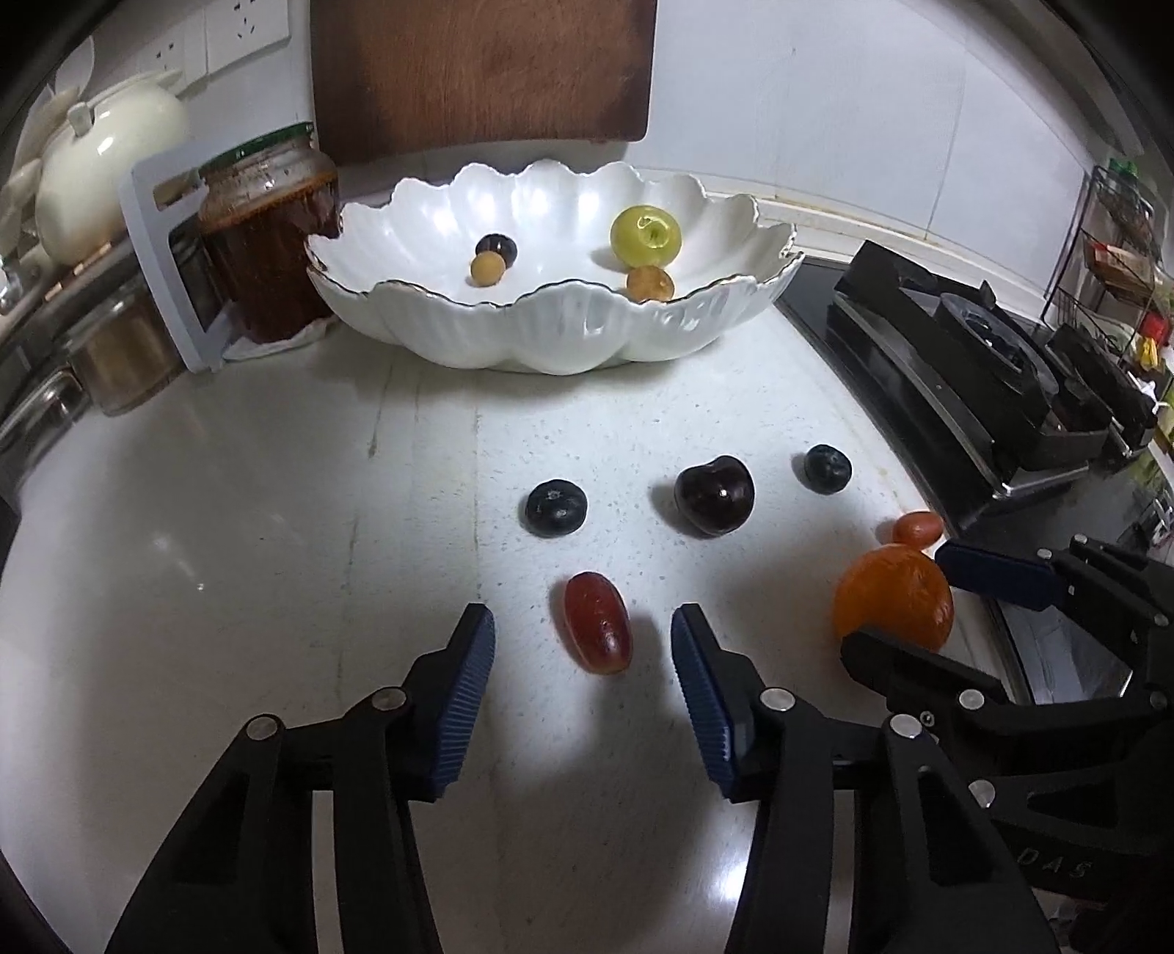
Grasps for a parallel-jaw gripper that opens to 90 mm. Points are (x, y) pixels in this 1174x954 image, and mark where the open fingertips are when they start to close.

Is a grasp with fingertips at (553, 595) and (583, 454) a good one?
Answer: No

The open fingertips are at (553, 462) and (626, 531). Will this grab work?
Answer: No

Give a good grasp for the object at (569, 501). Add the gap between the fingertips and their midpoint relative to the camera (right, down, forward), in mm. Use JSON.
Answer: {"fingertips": [[497, 517], [617, 513]], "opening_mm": 43, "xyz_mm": [-9, 6, 162]}

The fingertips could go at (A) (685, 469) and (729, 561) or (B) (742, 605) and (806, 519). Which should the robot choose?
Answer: A

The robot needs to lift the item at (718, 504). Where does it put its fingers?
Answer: [[674, 474], [730, 558]]

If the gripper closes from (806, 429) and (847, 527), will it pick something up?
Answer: Yes

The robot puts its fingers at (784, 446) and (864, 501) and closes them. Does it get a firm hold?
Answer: Yes

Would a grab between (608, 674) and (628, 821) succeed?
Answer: No

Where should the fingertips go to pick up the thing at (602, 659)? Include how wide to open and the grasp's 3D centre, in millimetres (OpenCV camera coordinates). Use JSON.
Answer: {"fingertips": [[531, 636], [660, 618]], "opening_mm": 41, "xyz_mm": [5, 40, 136]}

